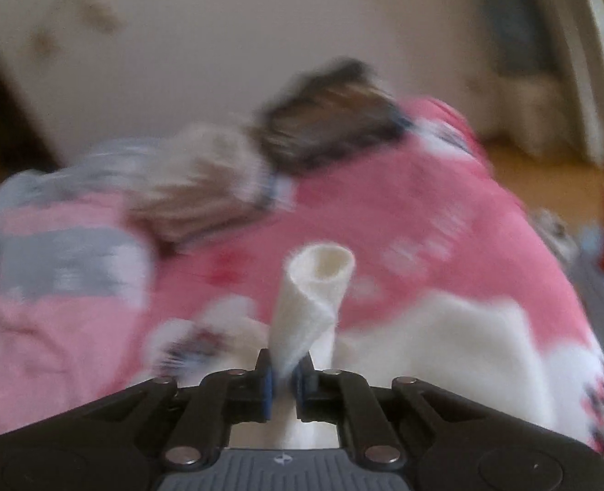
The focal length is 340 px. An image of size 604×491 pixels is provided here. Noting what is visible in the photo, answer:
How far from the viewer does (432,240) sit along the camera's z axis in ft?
1.298

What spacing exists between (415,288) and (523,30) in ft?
4.046

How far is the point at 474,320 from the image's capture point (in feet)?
0.767

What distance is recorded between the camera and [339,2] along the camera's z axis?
1.118 metres

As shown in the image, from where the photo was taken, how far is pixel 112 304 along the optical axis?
519 millimetres

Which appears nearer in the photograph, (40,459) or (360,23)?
(40,459)

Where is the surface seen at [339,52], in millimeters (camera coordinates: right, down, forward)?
(160, -794, 1261)

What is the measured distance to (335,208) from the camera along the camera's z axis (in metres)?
0.576

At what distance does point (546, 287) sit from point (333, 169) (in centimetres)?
48.0

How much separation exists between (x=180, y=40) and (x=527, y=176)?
60.73 inches

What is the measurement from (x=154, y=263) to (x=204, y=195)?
0.589 ft

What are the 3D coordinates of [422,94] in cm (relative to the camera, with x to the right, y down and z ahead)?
(51.9, -65.8, 133.3)

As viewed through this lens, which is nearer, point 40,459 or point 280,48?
point 40,459

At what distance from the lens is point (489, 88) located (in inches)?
49.23

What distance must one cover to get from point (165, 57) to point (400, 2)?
3.345 feet

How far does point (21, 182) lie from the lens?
0.696 metres

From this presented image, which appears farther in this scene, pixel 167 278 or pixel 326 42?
pixel 326 42

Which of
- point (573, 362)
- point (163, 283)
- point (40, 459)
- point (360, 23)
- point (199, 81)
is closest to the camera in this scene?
point (40, 459)

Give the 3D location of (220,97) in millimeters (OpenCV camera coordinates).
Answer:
(-353, -664, 1420)

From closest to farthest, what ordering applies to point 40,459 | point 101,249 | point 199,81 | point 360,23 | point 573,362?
1. point 40,459
2. point 573,362
3. point 101,249
4. point 360,23
5. point 199,81

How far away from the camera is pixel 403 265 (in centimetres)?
38.7

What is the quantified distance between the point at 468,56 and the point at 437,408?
1547 mm

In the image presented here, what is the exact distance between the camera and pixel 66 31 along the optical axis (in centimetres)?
116.7
